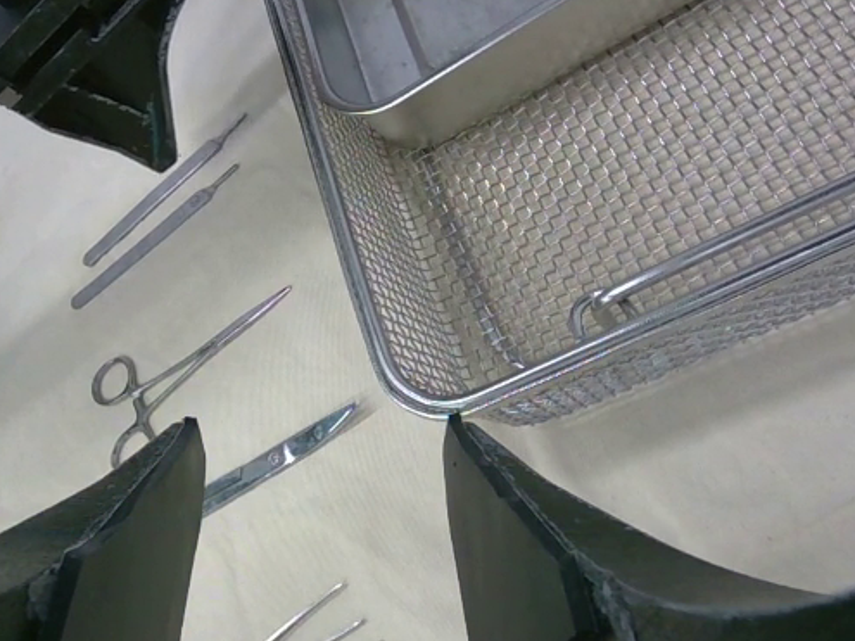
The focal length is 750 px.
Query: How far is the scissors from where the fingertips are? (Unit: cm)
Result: 22.3 centimeters
